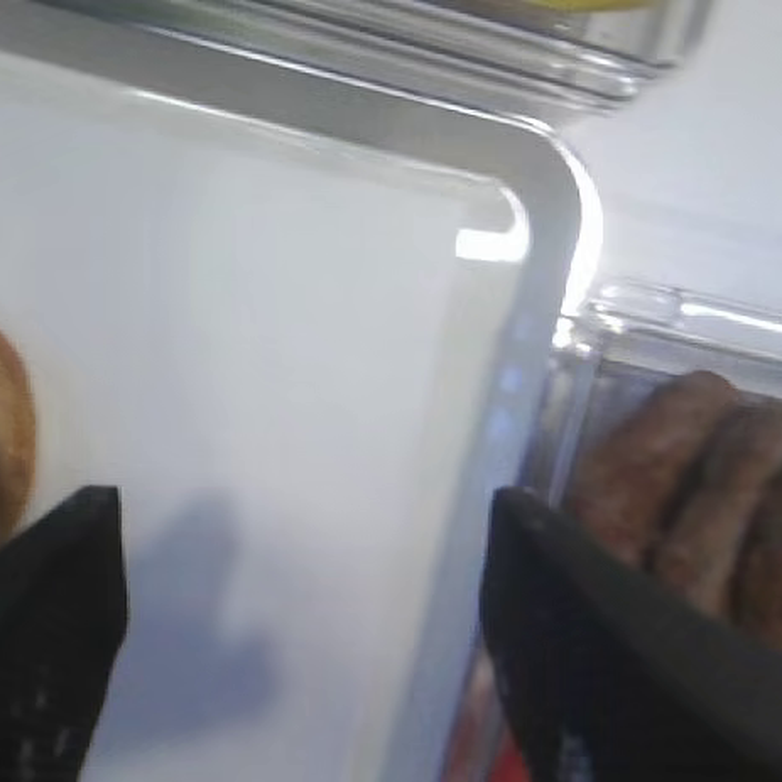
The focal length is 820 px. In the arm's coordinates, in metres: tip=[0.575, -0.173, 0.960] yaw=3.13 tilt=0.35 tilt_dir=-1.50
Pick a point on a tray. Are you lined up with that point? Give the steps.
Tray: at (274, 287)
Where the gripper would land: (317, 451)
Error right in the image ≈ -0.014 m
Error up in the image ≈ 0.050 m
Image right, in the arm's axes = (cos(yaw), sin(yaw)) = (cos(3.13), sin(3.13)) = (-1.000, 0.012)
Image up, in the arm's axes = (-sin(yaw), cos(yaw)) = (-0.012, -1.000)
Move = error right × image right + error up × image up = -0.014 × (-1.000, 0.012) + 0.050 × (-0.012, -1.000) = (0.013, -0.050) m
New position = tip + move = (0.575, -0.173) + (0.013, -0.050) = (0.588, -0.223) m
Length of the move = √(0.013² + (-0.050)²) = 0.052 m
Lined up (within 0.02 m)? 0.052 ≥ 0.02, so no
